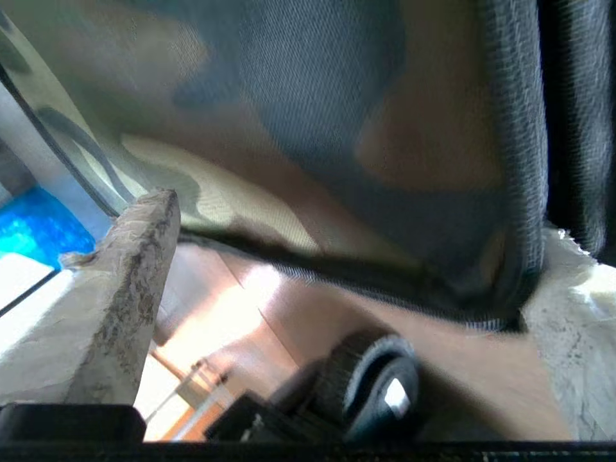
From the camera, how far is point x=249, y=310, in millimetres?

797

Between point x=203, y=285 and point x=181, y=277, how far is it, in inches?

3.4

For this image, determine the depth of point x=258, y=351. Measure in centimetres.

94.2

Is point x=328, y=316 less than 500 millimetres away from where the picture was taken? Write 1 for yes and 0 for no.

0

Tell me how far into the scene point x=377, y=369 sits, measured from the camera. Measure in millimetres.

514

